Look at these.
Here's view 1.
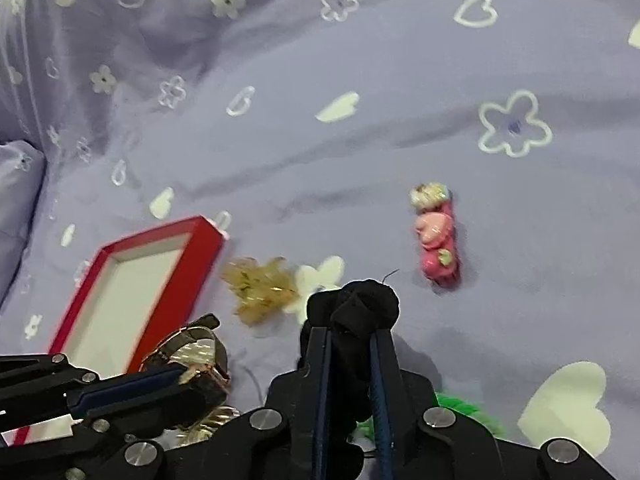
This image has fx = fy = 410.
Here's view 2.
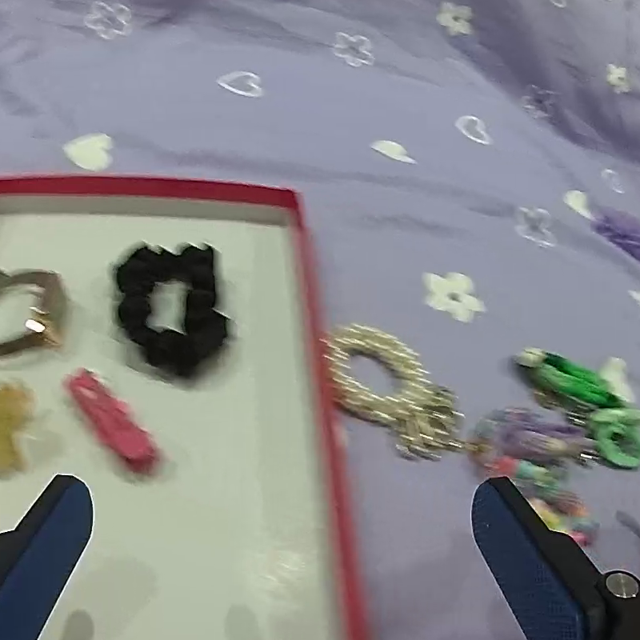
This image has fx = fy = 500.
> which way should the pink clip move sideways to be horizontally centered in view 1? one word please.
Left
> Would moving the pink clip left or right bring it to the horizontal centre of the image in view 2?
Right
